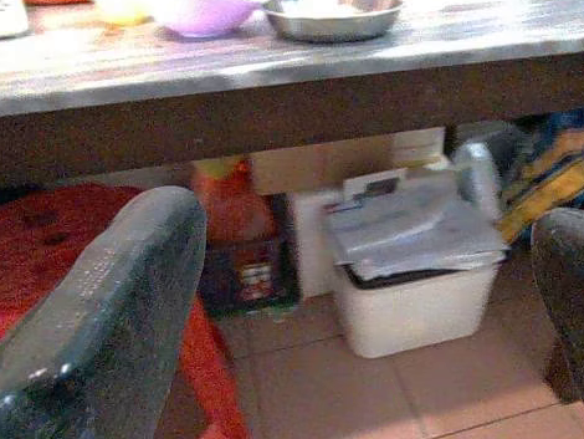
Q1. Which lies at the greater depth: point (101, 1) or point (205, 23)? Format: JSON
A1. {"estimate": "point (101, 1)"}

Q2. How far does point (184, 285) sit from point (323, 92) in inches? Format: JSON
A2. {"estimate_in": 15.8}

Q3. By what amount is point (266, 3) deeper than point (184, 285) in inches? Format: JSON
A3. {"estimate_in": 17.7}

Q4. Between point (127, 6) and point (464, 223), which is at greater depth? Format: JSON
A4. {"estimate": "point (464, 223)"}

